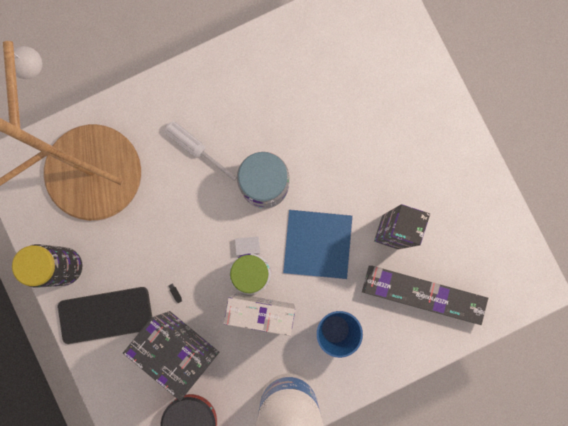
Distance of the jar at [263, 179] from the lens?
42.2 in.

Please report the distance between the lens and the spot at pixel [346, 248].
46.0 in.

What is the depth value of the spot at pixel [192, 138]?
45.9 in.

